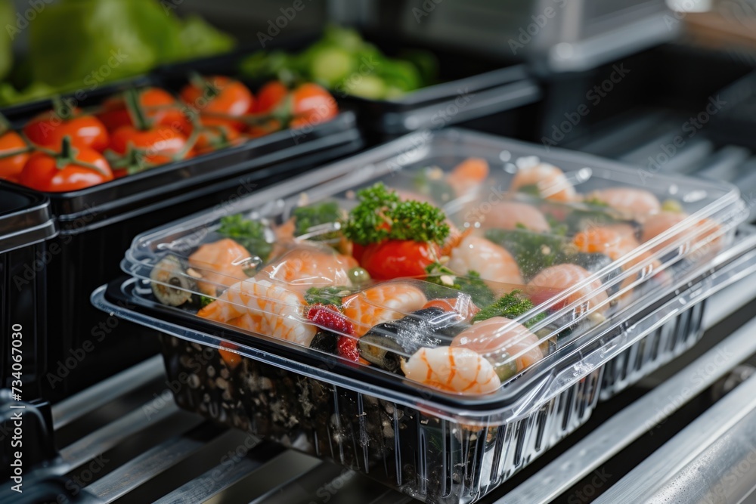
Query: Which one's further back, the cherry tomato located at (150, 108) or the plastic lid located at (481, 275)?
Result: The cherry tomato.
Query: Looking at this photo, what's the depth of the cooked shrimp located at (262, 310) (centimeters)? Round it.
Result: 49 centimeters.
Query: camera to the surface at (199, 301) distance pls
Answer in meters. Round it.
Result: 0.50 meters.
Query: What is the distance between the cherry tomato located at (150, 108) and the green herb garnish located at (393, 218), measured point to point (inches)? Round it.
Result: 7 inches.
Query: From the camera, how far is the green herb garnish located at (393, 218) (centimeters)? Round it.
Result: 53 centimeters.
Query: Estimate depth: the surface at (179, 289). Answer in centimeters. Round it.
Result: 50 centimeters.
